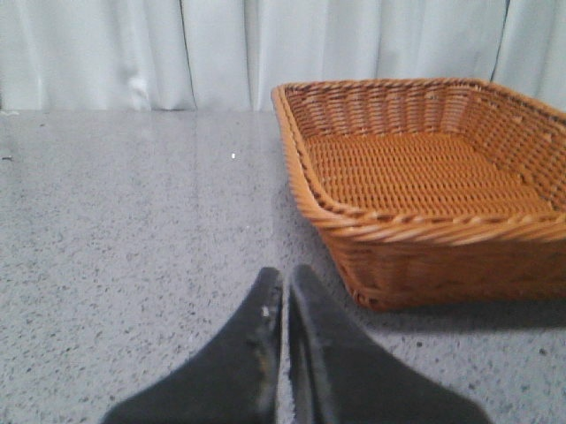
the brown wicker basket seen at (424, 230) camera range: 19 centimetres
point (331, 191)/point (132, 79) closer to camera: Point (331, 191)
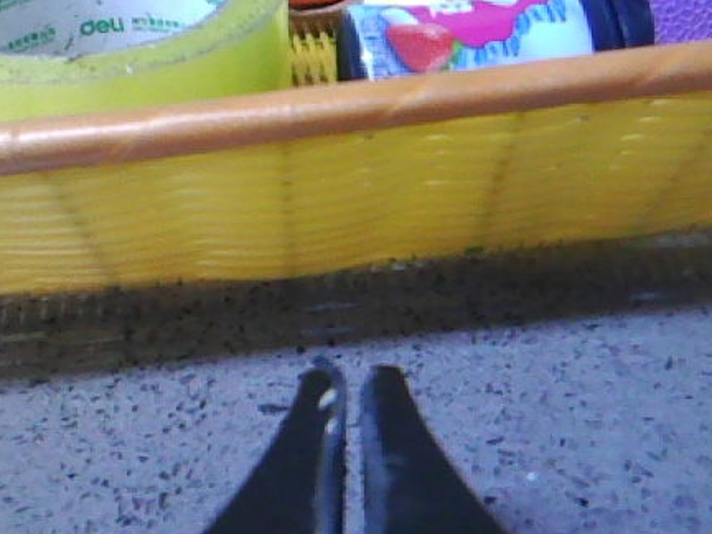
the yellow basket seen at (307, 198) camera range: 17 centimetres
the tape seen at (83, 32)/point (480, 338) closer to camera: Point (480, 338)
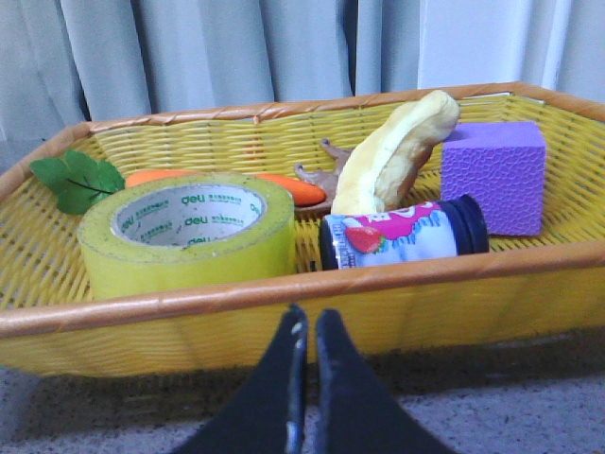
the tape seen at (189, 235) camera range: 30 centimetres
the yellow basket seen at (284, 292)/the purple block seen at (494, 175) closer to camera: The yellow basket
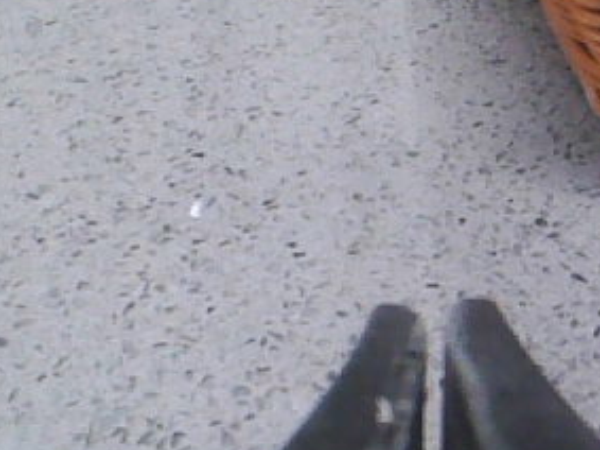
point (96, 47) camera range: 27 centimetres
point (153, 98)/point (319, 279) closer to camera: Point (319, 279)
